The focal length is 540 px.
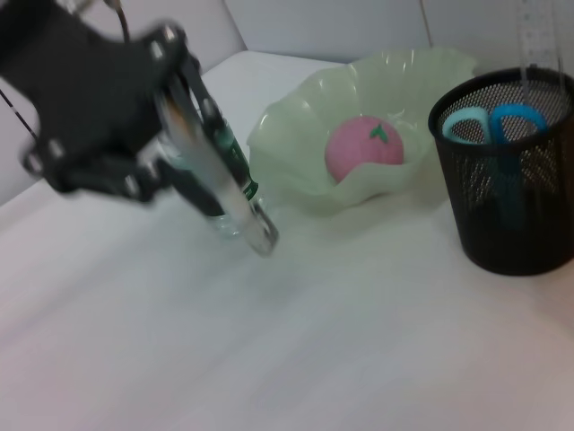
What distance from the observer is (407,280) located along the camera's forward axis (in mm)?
380

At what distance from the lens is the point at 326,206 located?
1.583 ft

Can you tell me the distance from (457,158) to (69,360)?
349 millimetres

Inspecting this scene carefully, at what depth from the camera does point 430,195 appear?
1.448 ft

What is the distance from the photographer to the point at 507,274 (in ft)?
1.148

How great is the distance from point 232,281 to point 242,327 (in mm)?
56

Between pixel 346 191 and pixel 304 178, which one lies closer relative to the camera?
pixel 346 191

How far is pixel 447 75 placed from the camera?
0.493 meters

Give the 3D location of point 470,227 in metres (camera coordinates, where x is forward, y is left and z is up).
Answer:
(0.348, -0.113, -0.007)

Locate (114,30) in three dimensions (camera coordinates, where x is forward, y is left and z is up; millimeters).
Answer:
(813, 265, 276)

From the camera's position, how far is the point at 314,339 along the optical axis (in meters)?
0.371

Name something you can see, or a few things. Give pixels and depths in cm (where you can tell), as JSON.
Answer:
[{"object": "pale green fruit plate", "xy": [296, 135], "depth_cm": 54.2}, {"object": "clear ruler", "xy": [538, 37]}, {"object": "pink peach", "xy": [363, 151], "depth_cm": 43.9}]

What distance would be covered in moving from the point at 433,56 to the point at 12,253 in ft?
1.709

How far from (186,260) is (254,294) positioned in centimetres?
10.0

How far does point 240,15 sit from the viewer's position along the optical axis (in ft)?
2.796

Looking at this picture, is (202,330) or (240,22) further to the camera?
(240,22)

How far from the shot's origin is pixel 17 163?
806 mm

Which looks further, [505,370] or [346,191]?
[346,191]
